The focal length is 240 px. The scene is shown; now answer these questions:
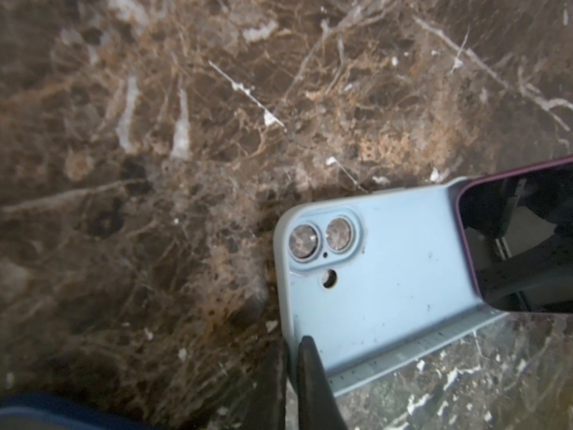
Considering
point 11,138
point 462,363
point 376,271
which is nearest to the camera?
point 11,138

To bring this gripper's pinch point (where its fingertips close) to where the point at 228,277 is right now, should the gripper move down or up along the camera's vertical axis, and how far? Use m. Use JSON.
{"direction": "up", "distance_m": 0.028}

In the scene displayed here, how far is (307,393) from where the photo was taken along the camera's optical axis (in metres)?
0.067

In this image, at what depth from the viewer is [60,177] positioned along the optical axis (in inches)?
2.99

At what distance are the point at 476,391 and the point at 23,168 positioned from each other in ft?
0.756

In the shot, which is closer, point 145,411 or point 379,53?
point 145,411

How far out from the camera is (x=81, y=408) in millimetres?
73

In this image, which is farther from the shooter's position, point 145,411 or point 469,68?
point 469,68

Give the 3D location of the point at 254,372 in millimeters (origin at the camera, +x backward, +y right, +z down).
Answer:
(-96, -13, 59)

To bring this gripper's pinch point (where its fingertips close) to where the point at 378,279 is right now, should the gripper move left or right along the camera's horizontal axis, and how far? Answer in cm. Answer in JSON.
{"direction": "right", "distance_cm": 4.3}

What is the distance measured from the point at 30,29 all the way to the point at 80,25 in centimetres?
1.3

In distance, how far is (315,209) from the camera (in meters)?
0.098

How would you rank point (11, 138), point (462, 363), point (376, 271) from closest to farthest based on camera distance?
point (11, 138), point (376, 271), point (462, 363)

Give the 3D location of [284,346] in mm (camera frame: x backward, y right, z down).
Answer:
(-89, 0, 45)

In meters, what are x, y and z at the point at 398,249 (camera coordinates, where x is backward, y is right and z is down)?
(-0.117, 0.055, 0.016)

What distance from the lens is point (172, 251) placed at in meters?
0.086

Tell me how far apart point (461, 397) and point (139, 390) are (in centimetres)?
16.5

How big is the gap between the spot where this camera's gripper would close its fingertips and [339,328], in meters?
0.026

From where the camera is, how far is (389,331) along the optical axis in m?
0.115

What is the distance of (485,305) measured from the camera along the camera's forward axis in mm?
138

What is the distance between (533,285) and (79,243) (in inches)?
7.43

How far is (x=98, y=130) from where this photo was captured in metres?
0.079

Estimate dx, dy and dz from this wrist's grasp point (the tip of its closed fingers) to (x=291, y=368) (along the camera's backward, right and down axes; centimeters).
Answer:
(0.1, 0.1, 0.5)

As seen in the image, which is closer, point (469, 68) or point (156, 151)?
point (156, 151)

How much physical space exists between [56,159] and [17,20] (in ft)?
0.128

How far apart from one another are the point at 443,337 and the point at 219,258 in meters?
0.119

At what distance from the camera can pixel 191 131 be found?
3.47 inches
